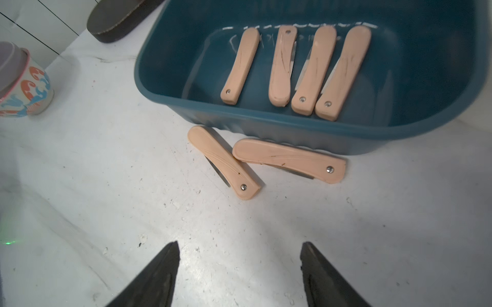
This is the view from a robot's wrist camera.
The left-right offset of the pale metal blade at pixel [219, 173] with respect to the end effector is 2.3 cm to the left.
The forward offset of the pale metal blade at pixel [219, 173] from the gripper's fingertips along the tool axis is 8.8 cm.
